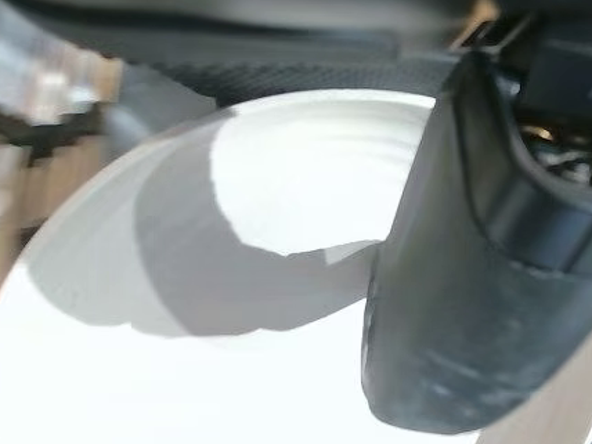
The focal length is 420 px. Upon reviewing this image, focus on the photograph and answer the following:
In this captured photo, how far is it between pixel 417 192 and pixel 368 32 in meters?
0.03

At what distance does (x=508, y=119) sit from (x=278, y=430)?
0.404ft

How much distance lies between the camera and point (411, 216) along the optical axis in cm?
6.7

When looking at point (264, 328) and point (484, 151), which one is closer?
point (484, 151)

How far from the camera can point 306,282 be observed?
12.9 centimetres

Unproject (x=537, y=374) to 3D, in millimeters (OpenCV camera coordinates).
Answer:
(40, 26, 66)

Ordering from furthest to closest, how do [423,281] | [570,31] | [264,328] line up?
[264,328], [423,281], [570,31]

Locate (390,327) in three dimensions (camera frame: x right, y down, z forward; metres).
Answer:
(0.018, 0.020, 0.079)

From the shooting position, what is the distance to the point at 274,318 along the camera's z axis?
132 mm

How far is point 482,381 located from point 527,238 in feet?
0.11

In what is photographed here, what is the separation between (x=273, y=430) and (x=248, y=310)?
0.04m

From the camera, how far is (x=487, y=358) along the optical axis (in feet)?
0.21

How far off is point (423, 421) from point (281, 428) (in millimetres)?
65

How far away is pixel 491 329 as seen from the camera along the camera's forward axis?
0.200ft

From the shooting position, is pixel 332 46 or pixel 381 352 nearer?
pixel 332 46

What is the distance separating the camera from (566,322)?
0.181 feet

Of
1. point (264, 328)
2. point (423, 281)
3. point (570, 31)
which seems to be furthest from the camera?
point (264, 328)

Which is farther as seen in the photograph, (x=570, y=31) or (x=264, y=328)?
(x=264, y=328)

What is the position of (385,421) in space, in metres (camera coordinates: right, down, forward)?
(0.020, 0.045, 0.094)

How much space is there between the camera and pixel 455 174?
0.05 metres

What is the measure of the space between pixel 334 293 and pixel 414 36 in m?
0.09

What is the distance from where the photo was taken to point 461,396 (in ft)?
0.25

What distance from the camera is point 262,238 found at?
0.409ft
